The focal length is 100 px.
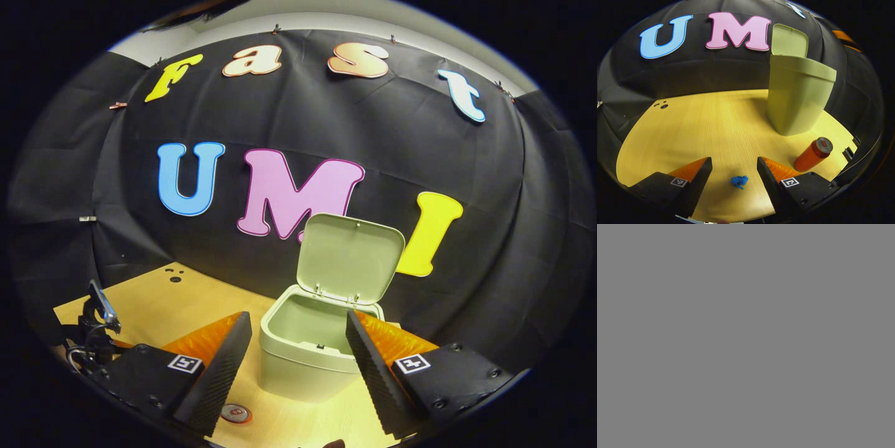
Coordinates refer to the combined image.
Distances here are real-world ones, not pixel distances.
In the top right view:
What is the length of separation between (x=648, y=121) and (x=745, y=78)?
61.9 centimetres

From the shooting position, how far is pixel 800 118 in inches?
11.21

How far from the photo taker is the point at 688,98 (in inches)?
20.74

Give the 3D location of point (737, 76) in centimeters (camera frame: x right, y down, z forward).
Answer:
(-4.3, -23.7, 54.9)

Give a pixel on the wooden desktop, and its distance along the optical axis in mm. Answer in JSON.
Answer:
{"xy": [708, 124], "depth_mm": 359}

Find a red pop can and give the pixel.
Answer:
(813, 155)

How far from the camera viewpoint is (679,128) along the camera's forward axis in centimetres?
32.0

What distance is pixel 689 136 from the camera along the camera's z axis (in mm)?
298

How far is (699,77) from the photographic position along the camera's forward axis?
1.602 feet

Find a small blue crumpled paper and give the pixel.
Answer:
(739, 181)

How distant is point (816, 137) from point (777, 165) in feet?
1.101

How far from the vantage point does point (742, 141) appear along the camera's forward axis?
307 millimetres

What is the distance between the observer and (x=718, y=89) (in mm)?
584

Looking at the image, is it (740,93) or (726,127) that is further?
(740,93)

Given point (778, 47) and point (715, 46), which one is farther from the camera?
point (715, 46)

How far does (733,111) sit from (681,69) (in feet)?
1.290

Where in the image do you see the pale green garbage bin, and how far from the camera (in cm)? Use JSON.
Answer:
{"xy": [798, 99], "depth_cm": 24.5}

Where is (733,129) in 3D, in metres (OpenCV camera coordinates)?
(-0.045, 0.070, 0.354)

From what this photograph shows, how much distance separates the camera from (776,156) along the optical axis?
0.864 ft

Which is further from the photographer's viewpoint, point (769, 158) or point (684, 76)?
point (684, 76)

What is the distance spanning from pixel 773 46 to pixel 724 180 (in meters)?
0.521
